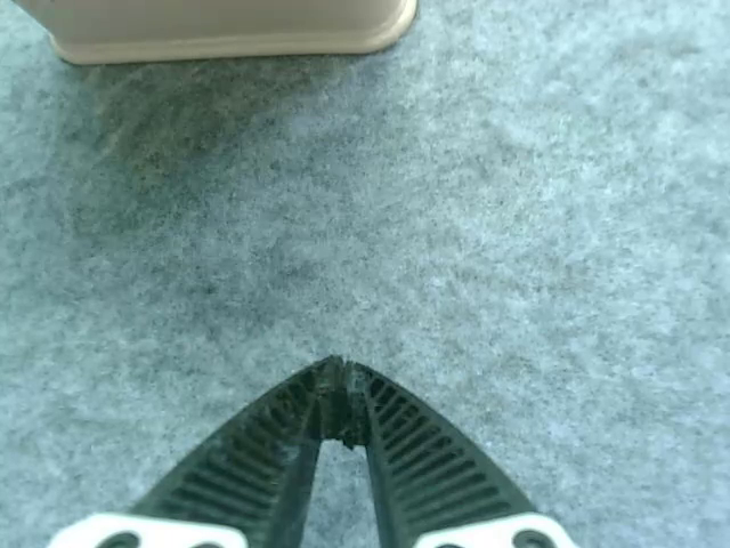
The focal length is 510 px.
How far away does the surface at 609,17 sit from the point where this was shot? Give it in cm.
16.9 cm
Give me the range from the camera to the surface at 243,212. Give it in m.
0.171 m
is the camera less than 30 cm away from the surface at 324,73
yes
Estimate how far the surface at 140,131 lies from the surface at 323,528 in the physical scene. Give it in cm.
14.7 cm
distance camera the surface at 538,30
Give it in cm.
17.2 cm
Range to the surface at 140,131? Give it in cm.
18.6 cm
